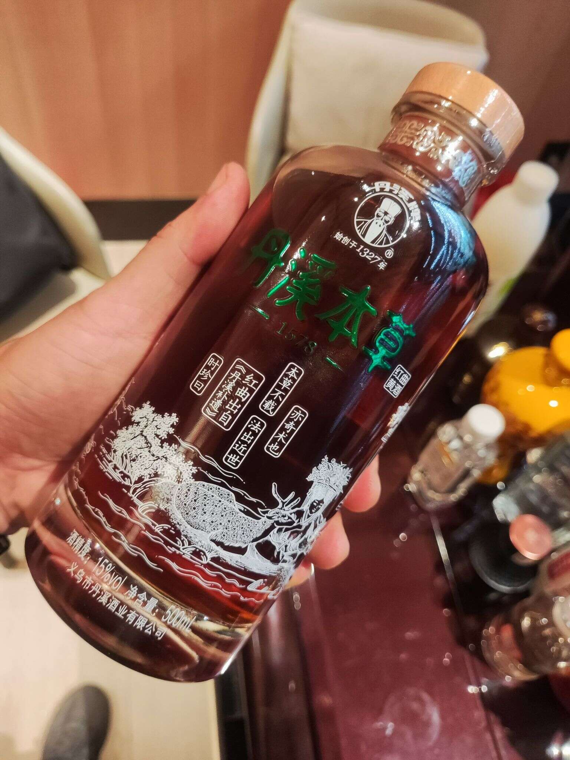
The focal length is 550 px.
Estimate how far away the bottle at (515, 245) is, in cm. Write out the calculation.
Edges: (547, 165), (465, 335)
Actual size ≈ 20.8 cm
Size in pixels = √((547 - 465)² + (335 - 165)²) = 189 px
Distance = focal length · actual size / size in pixels = 550 · 20.8 / 189 = 60.5 cm
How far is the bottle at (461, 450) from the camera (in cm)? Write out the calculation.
Edges: (499, 411), (415, 500)
Actual size ≈ 11.2 cm
Size in pixels = √((499 - 415)² + (500 - 411)²) = 122 px
Distance = focal length · actual size / size in pixels = 550 · 11.2 / 122 = 50.5 cm
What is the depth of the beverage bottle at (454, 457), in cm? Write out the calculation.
Edges: (499, 411), (415, 501)
Actual size ≈ 11.2 cm
Size in pixels = √((499 - 415)² + (501 - 411)²) = 123 px
Distance = focal length · actual size / size in pixels = 550 · 11.2 / 123 = 50.1 cm
